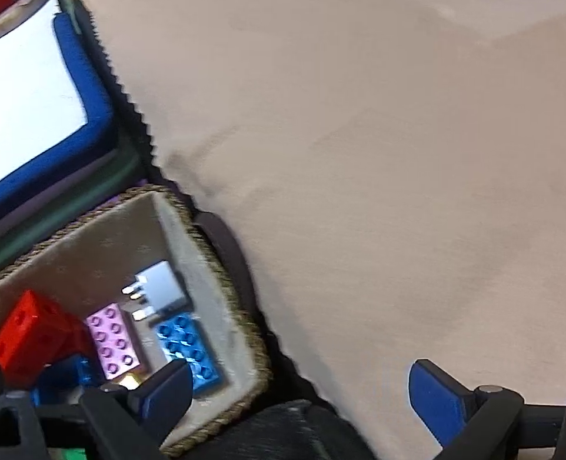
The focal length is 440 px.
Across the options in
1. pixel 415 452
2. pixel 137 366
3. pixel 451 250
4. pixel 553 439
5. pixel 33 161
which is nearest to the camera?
pixel 553 439

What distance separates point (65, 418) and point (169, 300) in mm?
267

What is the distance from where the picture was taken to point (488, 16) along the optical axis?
0.982ft

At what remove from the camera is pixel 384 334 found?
0.678 ft

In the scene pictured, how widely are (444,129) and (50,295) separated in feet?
1.052

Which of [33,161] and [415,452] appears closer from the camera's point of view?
[415,452]

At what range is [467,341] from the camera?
18.9cm

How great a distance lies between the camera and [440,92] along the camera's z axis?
257 millimetres

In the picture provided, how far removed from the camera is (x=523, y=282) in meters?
0.191

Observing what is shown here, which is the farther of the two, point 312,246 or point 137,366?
point 137,366

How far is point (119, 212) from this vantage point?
1.047 feet

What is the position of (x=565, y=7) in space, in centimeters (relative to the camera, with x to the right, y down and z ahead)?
(25.2, -21.0, 30.2)

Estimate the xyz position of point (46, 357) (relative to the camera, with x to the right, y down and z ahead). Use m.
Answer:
(-0.190, 0.098, 0.304)

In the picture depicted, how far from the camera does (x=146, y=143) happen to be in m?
0.379

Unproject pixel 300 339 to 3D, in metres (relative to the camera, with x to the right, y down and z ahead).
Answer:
(0.009, 0.060, 0.236)

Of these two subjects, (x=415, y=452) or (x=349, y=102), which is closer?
(x=415, y=452)

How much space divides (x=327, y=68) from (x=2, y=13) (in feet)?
2.252

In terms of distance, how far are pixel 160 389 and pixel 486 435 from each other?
0.079 meters

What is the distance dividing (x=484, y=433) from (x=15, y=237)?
1.586 feet

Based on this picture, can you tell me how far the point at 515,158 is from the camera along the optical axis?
0.733 ft

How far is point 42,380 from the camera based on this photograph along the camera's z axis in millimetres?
309

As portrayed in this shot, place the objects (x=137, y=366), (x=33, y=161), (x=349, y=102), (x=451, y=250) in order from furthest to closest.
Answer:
1. (x=33, y=161)
2. (x=137, y=366)
3. (x=349, y=102)
4. (x=451, y=250)
